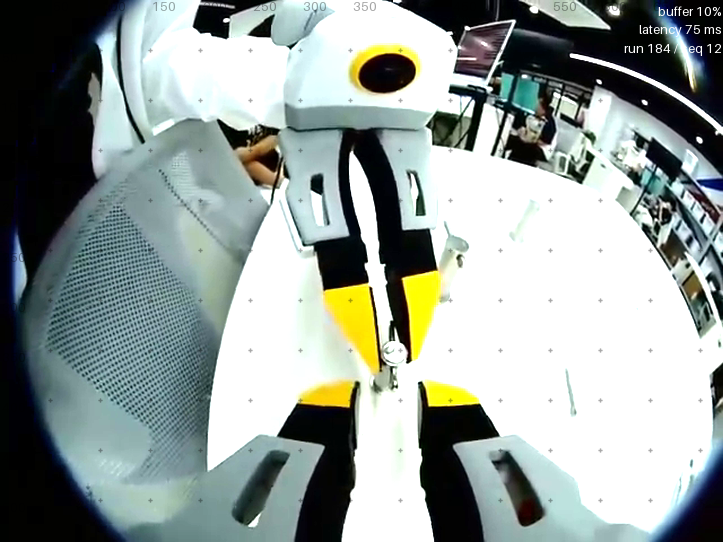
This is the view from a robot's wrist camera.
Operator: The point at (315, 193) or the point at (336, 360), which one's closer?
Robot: the point at (315, 193)
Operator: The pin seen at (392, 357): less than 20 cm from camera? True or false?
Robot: true
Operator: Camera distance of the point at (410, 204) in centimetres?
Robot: 11.7 cm
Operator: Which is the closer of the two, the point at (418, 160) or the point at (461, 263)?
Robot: the point at (418, 160)
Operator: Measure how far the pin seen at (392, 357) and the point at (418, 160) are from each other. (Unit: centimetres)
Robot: 10.4 cm
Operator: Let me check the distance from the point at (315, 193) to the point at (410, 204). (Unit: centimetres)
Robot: 4.7 cm
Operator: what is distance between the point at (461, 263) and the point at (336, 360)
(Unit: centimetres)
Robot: 11.8 cm
